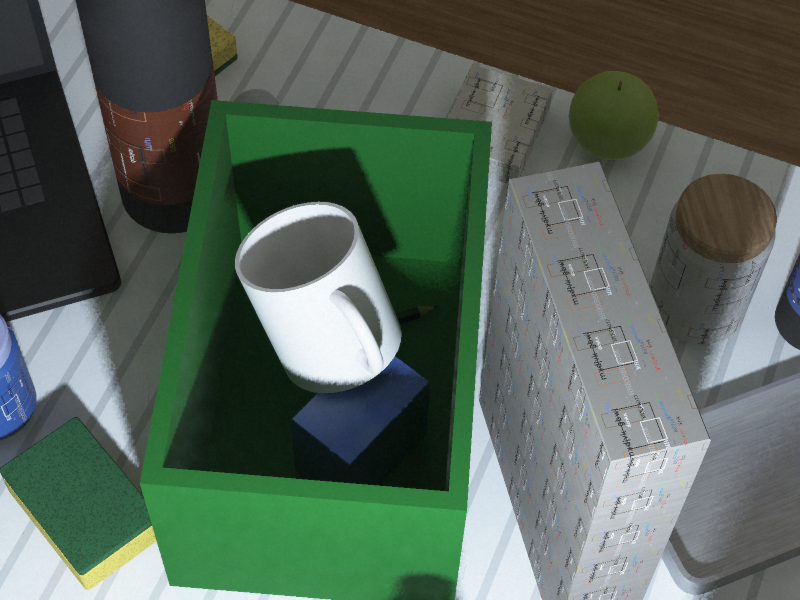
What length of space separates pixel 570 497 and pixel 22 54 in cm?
64.0

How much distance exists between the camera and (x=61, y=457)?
1096 millimetres

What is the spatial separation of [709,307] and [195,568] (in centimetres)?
42.0

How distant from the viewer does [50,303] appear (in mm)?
1192

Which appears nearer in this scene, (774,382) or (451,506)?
(451,506)

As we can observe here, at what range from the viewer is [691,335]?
1.180m

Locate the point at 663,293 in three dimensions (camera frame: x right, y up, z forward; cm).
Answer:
(19.9, 0.5, 116.5)

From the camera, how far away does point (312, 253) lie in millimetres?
1089

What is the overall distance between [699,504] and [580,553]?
213 millimetres

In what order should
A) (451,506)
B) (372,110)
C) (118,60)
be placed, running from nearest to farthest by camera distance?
(451,506), (118,60), (372,110)

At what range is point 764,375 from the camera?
1.183 meters

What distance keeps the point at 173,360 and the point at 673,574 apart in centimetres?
38.6

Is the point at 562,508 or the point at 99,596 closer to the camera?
the point at 562,508

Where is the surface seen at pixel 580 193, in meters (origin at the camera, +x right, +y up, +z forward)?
(0.108, 0.064, 0.919)

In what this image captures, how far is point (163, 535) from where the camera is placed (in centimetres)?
100.6

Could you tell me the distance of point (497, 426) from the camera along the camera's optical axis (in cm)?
111.4

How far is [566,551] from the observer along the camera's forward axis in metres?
0.975
